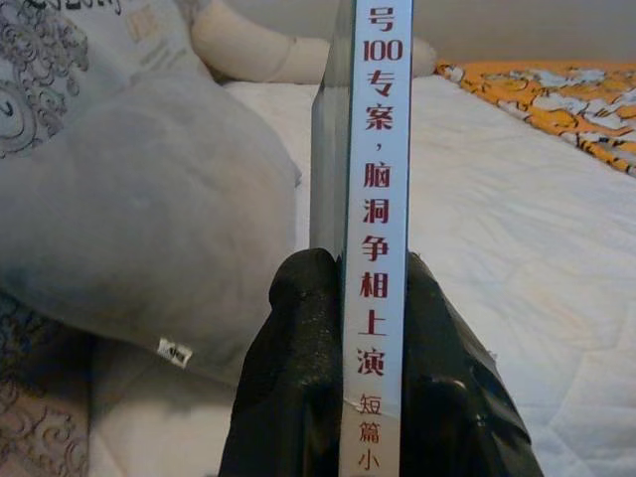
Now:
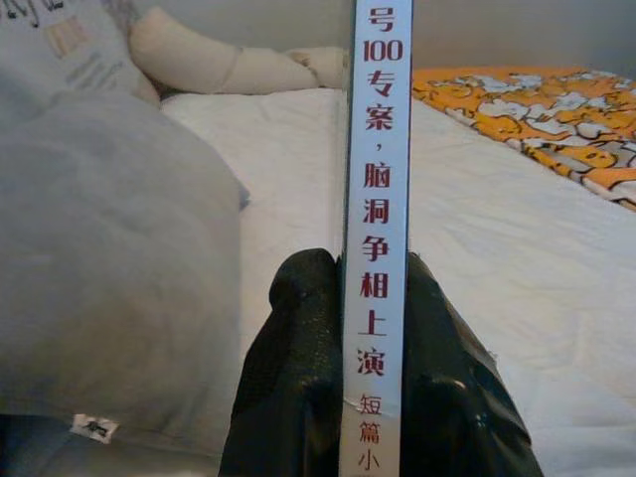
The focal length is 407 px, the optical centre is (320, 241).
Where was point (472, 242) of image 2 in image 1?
[519, 230]
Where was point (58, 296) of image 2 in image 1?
[152, 235]
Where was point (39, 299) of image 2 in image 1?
[138, 236]
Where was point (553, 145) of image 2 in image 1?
[611, 140]
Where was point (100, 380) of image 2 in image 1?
[184, 309]
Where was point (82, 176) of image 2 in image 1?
[168, 139]
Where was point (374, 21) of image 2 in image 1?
moved
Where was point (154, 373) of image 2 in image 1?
[226, 310]
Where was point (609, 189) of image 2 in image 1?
out of view
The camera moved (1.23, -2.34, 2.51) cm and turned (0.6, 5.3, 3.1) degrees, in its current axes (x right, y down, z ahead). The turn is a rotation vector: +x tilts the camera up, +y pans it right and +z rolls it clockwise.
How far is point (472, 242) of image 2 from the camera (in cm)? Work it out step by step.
In image 1: (519, 230)
Lens distortion: small
Without the rotation = (519, 230) rotated by (-0.6, -5.3, -3.1) degrees = (473, 225)
Parallax in y = 225 - 242 = -17 px
Pixels from centre = 225 - 241 = -16 px
Depth = (focal length · move down - pixels from centre · move ahead) / parallax = (407 · (-2.34) - (-16) · 2.51) / (-17) = (-952.38 - (-40.16)) / (-17) = -912.22 / (-17) = 53.7 cm
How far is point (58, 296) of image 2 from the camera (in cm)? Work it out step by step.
In image 1: (152, 235)
Lens distortion: small
Without the rotation = (152, 235) rotated by (-0.6, -5.3, -3.1) degrees = (106, 250)
Parallax in x = 106 - 58 = 48 px
Pixels from centre = 106 - 320 = -214 px
Depth = (focal length · move right - pixels from centre · move ahead) / parallax = (407 · 1.23 - (-214) · 2.51) / 48 = (500.61 - (-537.14)) / 48 = 1037.75 / 48 = 21.6 cm
